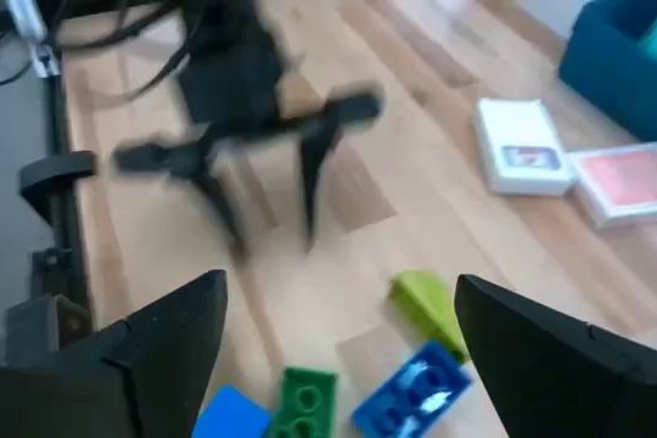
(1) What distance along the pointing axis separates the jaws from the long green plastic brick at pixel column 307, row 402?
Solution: About 2.8 in along the axis.
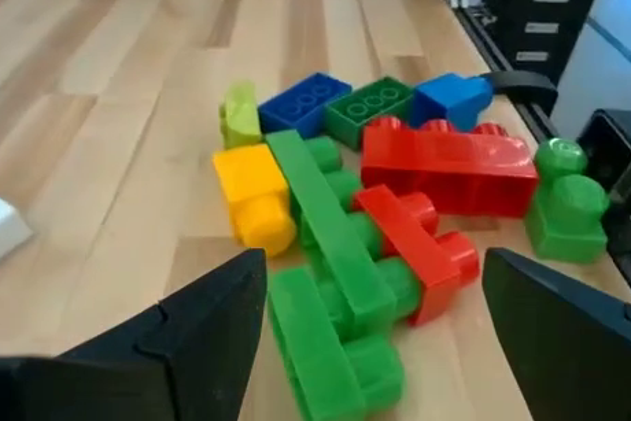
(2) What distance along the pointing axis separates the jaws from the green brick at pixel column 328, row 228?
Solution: About 3.5 in along the axis.
